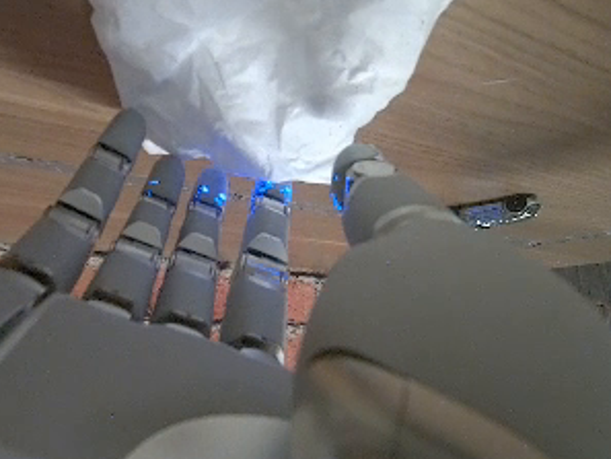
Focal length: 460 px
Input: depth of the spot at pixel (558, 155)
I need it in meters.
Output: 0.291 meters
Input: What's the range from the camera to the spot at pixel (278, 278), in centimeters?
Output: 12.2 centimeters
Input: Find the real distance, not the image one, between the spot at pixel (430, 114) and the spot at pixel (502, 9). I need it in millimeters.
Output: 70 millimeters
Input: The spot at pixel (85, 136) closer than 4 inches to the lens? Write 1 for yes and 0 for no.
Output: 0
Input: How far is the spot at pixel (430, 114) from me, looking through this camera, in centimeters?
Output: 22.2 centimeters
